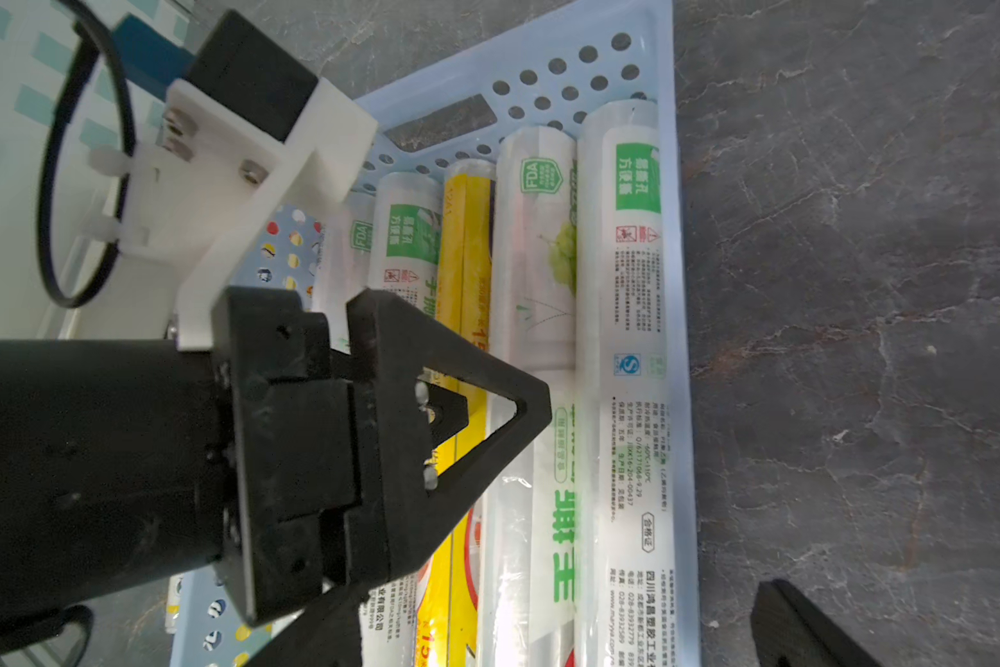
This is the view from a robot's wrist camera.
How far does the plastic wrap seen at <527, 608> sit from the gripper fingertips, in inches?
4.1 inches
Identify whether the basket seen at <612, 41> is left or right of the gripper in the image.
right
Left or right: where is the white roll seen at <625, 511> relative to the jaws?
right
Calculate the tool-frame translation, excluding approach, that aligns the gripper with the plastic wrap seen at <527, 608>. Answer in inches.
0.5 inches left / 3.2 inches down
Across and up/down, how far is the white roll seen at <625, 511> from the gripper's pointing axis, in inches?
1.1 inches right / 1.3 inches down
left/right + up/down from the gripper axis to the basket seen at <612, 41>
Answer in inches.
0.9 inches right / 4.9 inches up
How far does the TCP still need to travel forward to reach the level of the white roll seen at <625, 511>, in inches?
2.6 inches
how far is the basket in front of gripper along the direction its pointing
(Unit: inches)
6.3 inches
